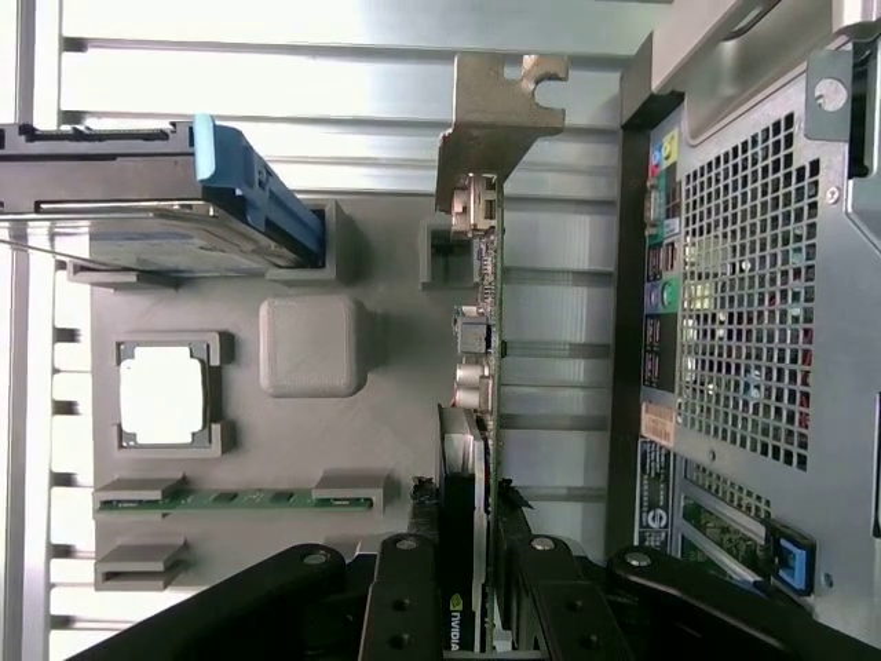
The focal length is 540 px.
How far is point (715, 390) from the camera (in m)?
0.209
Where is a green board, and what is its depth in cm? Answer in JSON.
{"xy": [187, 499], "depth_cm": 27.6}
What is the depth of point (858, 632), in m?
0.136
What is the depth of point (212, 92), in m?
0.298
